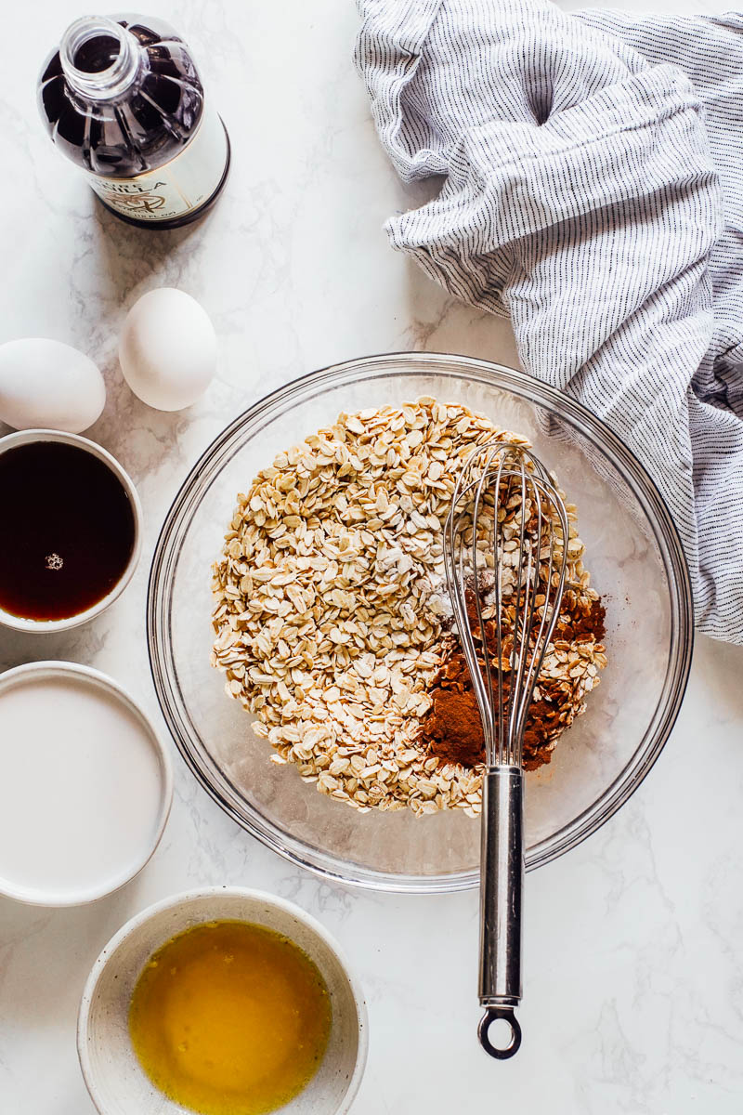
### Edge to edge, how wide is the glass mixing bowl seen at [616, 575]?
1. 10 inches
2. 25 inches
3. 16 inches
1.

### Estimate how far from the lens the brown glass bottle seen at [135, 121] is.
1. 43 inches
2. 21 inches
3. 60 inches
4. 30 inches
2.

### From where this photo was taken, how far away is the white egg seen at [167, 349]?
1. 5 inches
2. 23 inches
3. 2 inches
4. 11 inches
2.

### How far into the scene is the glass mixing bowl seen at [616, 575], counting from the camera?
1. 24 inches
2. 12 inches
1.

